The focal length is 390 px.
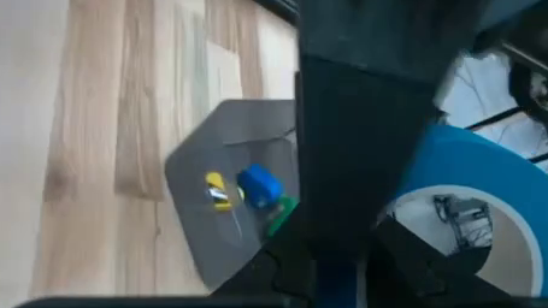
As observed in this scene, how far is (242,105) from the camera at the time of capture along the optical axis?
29.5cm

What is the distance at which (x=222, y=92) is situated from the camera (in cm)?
40.4

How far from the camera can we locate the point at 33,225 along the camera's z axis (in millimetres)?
243

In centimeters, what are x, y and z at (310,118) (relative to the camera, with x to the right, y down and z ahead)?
(0.6, -0.6, 6.9)

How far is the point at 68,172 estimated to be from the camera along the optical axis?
0.27m

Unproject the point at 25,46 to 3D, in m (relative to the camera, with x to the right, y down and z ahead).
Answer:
(-0.172, -0.075, 0.282)

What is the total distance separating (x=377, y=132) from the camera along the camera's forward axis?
0.07 metres

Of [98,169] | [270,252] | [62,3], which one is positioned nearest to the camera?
[270,252]

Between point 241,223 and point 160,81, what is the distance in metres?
0.16

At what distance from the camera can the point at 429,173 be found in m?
0.08

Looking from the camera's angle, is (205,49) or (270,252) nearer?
(270,252)

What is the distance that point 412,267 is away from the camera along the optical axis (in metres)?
0.07

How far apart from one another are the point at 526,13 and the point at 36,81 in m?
0.29

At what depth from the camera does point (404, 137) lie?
0.07 m

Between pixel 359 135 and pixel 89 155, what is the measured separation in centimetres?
25.9

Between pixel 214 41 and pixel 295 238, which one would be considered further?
pixel 214 41

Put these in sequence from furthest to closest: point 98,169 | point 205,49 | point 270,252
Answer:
point 205,49 → point 98,169 → point 270,252

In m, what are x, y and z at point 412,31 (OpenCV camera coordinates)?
(0.023, -0.021, 0.064)

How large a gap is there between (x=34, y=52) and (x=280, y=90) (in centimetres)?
26.2

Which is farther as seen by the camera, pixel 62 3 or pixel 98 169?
pixel 62 3

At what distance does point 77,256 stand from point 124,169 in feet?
0.23

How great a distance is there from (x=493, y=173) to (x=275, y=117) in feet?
0.99

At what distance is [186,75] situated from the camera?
37.7 centimetres
